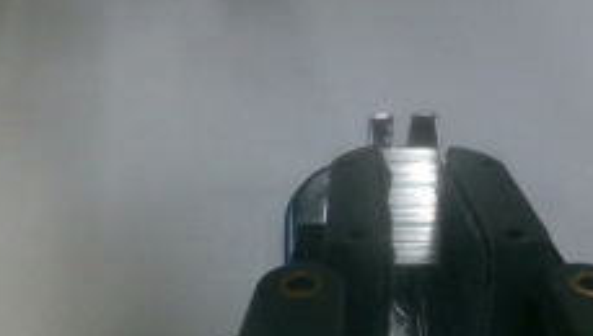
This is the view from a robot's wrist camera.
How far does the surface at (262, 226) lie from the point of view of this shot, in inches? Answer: 6.0 inches
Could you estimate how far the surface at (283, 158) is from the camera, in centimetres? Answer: 16.4 centimetres
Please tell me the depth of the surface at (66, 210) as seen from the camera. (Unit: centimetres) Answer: 16.3 centimetres
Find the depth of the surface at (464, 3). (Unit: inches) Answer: 7.4 inches
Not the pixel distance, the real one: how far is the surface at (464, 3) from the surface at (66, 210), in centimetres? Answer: 14.1 centimetres
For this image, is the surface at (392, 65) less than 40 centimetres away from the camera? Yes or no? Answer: yes
